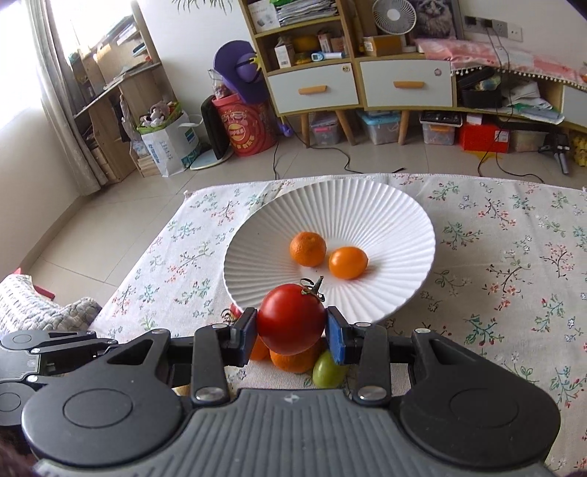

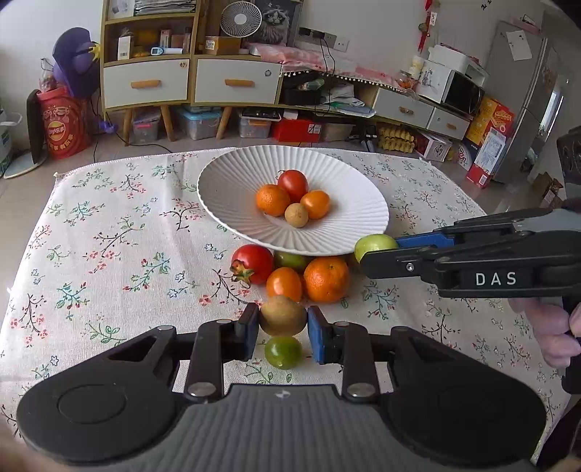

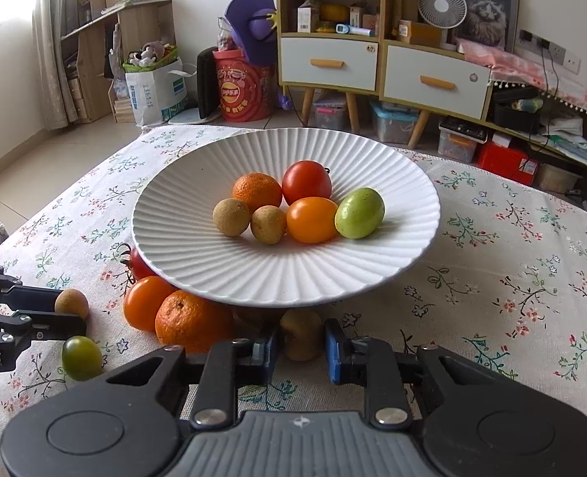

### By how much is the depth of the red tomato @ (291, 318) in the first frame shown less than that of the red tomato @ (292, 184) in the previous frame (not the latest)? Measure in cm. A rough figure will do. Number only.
18

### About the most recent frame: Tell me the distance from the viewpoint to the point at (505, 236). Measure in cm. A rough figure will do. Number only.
23

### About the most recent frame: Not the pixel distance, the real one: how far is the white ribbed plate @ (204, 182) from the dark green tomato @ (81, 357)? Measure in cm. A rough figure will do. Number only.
16

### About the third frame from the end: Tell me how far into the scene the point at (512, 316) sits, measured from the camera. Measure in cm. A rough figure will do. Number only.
19

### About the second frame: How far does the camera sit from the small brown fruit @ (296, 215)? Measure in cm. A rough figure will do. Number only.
28

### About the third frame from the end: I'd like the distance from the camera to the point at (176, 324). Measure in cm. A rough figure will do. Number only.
29

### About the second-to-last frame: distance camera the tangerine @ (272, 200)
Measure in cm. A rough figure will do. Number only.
28

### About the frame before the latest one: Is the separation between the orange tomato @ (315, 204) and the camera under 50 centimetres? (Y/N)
Y.

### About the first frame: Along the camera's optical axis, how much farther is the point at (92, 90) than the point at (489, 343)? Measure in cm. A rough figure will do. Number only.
142

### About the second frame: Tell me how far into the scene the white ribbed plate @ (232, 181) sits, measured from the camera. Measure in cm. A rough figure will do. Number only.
30

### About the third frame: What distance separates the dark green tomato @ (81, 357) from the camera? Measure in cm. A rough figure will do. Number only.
13

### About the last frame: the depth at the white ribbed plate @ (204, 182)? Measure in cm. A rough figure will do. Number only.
24

